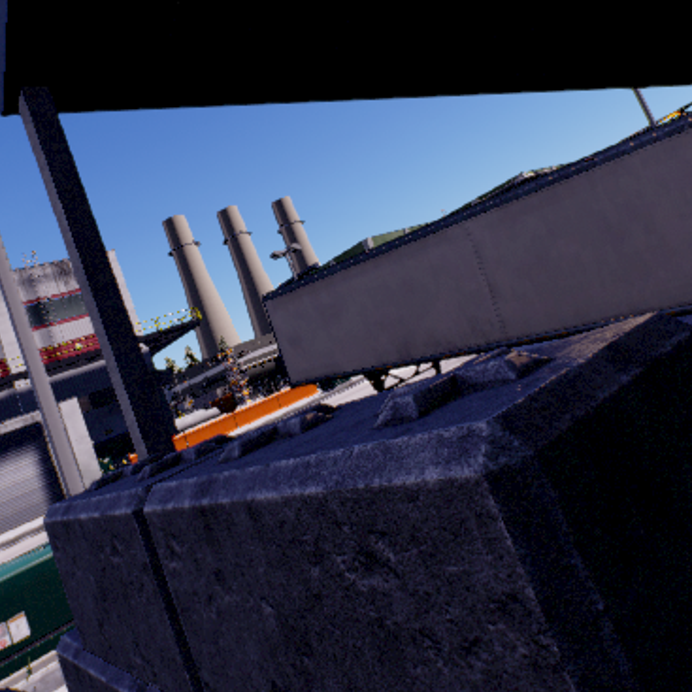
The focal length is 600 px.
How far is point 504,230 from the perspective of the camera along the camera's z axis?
1135 cm

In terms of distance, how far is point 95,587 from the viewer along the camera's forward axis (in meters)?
3.51

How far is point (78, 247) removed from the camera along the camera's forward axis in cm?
520

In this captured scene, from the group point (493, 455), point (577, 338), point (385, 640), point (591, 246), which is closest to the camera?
point (493, 455)

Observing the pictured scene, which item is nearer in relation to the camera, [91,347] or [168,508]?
[168,508]

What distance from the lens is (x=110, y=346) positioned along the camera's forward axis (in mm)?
5194

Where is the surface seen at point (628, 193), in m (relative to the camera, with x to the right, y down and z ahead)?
(4.45, -2.46, 9.59)

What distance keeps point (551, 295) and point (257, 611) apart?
33.0 feet

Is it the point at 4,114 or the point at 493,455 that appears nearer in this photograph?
the point at 493,455

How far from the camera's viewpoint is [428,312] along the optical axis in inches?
523

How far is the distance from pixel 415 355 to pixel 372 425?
1226 cm

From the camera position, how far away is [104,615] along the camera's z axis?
11.5ft

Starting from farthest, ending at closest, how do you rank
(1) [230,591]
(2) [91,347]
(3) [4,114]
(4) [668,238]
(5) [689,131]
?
(2) [91,347] > (4) [668,238] > (5) [689,131] > (3) [4,114] > (1) [230,591]

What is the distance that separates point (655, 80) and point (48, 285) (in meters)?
37.2

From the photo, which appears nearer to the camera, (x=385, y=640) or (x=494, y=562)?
(x=494, y=562)

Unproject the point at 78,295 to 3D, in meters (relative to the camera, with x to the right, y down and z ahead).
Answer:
(-18.62, -3.66, 40.65)

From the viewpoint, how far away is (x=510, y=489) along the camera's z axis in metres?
1.17

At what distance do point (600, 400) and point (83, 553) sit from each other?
10.3 feet

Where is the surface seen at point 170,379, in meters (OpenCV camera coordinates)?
(-12.52, 2.20, 42.80)

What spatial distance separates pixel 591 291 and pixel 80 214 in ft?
27.8

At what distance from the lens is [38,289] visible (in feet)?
128

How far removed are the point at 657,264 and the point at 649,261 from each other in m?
0.12

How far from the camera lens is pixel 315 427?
236cm
